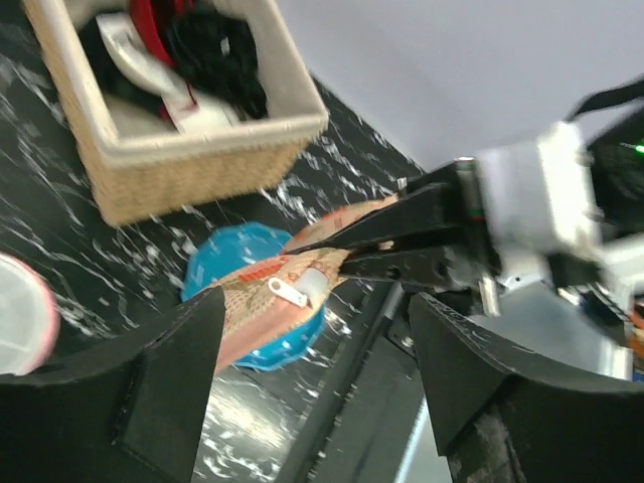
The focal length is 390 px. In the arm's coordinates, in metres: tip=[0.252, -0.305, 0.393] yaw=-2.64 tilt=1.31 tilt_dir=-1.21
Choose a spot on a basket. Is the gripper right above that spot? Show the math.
Basket: pixel (155, 171)
Going straight down, the gripper lands at: (271, 320)
Gap right in the image ≈ -0.062 m
Gap up in the image ≈ 0.193 m
Image right, in the arm's axes = (cos(yaw), sin(yaw)) = (cos(-2.64), sin(-2.64)) = (-0.877, -0.481)
Image up, in the arm's axes = (-sin(yaw), cos(yaw)) = (0.481, -0.877)
Move = gap right × image right + gap up × image up = -0.062 × (-0.877, -0.481) + 0.193 × (0.481, -0.877) = (0.147, -0.139) m
Goal = tip + move = (0.252, -0.305) + (0.147, -0.139) = (0.399, -0.444) m
Length of the move = √(0.147² + (-0.139)²) = 0.202 m
Lined up (within 0.02 m)? 0.202 ≥ 0.02, so no
